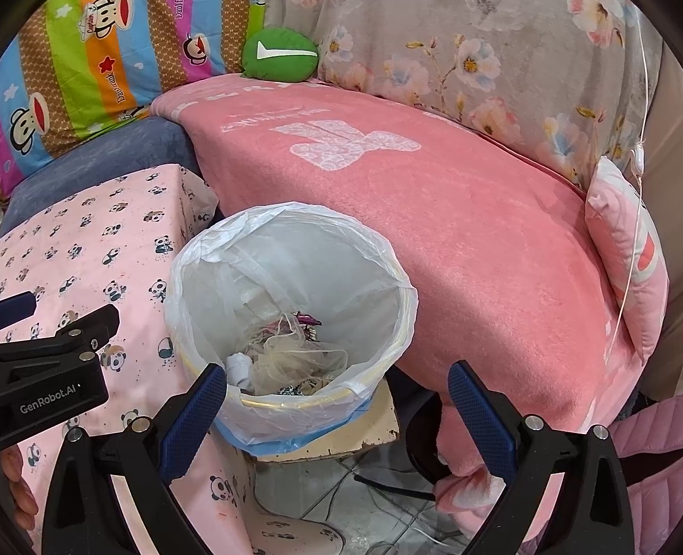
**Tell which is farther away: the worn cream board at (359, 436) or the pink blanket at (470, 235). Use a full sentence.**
Measured from the camera, the farther of the worn cream board at (359, 436) and the pink blanket at (470, 235) is the worn cream board.

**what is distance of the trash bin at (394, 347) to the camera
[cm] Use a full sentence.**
The z-distance from the camera to the trash bin at (394, 347) is 23.1 cm.

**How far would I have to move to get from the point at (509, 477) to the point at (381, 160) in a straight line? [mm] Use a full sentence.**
The point at (381, 160) lies at a distance from the point at (509, 477) of about 463 mm.

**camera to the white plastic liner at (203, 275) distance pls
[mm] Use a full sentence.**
The estimated depth of the white plastic liner at (203, 275) from the camera is 279 mm.

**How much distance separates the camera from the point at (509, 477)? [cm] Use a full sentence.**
The distance between the lens and the point at (509, 477) is 5.3 cm.

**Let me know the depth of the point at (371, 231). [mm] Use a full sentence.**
In camera coordinates, the point at (371, 231) has a depth of 321 mm.

